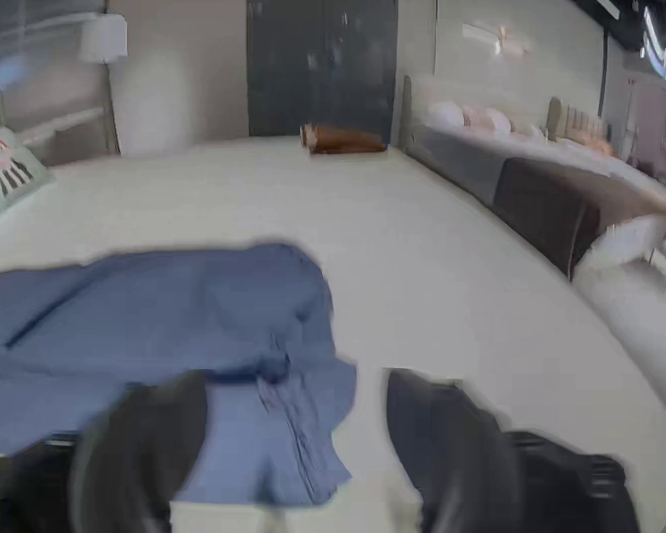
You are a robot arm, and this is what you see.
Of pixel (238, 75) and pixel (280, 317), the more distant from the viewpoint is pixel (238, 75).
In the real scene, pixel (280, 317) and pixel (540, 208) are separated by 1.52 m, point to point.
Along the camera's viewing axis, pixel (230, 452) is 0.18 m out.
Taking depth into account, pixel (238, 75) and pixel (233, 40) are 0.35 m apart.
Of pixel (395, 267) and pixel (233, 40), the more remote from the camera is pixel (233, 40).
